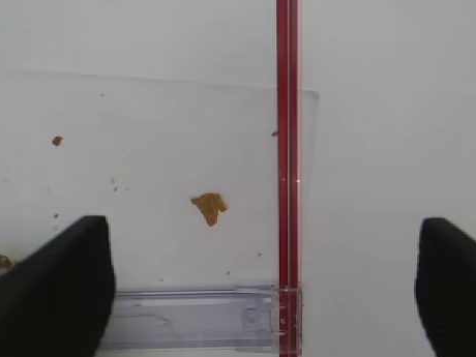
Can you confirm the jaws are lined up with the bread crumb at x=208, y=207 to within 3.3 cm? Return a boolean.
false
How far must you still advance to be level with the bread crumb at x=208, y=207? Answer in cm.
Around 13.3 cm to go.
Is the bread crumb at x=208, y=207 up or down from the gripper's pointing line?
Move down.
